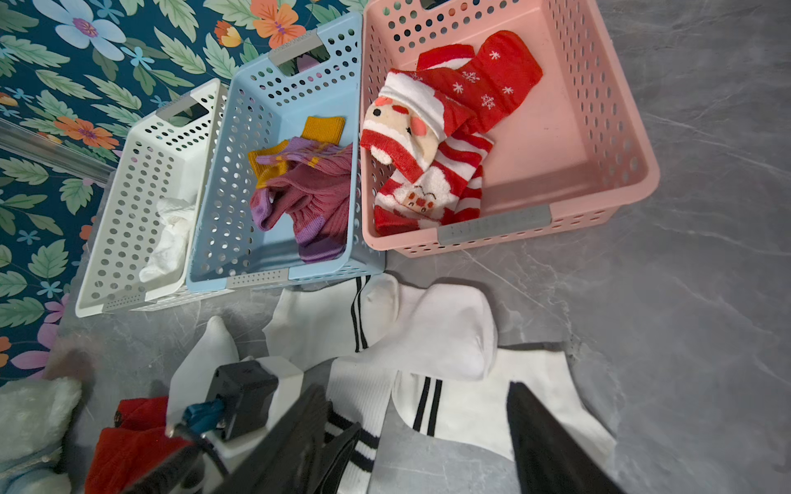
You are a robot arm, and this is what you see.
Horizontal and vertical move so the jaws point at the white sock @ (451, 410)? No need to be exact.
right: 1 inch, then down: 6 inches

The white sock @ (451, 410) — how far ahead of the fingertips along the approach axis? No need to be exact.
4 inches

